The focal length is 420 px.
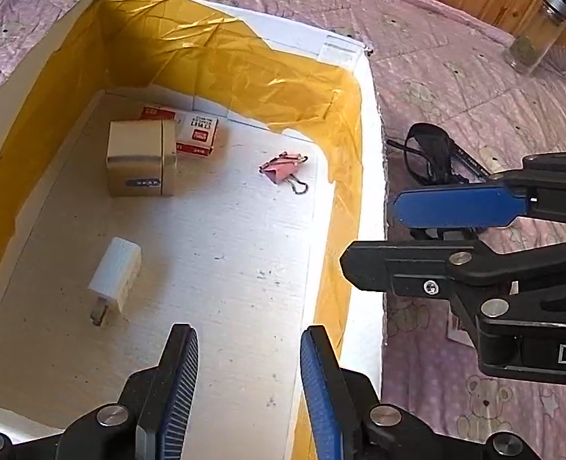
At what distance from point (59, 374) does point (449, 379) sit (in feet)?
0.963

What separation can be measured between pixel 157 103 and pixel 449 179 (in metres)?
0.303

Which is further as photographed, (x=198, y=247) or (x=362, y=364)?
(x=198, y=247)

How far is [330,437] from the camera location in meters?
0.079

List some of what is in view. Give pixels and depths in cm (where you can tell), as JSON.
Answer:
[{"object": "beige cube-shaped gadget", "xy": [139, 166], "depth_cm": 28.3}, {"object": "red-and-white small carton", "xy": [198, 136], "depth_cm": 34.5}, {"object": "glass jar", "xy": [542, 31]}, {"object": "white cardboard box", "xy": [373, 150], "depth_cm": 24.3}, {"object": "pink binder clip", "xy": [285, 171], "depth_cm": 36.0}, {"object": "white plug adapter", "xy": [114, 290], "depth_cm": 24.5}]

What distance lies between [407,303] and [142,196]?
233mm

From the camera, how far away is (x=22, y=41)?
0.380 m

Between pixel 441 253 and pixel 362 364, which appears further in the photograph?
pixel 362 364

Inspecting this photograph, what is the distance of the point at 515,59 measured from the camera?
0.661 m

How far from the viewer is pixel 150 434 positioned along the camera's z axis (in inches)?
2.79

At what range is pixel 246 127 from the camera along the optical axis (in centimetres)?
38.5

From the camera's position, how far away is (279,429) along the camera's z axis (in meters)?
0.257

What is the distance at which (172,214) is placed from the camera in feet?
1.044

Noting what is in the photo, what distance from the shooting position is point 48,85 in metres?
0.253

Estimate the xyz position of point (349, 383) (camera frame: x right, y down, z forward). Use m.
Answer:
(0.016, 0.037, 0.094)

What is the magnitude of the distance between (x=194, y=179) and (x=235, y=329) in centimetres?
13.1

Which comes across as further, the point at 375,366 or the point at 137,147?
the point at 137,147

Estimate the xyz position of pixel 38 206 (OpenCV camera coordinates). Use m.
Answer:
(-0.188, -0.018, 0.281)
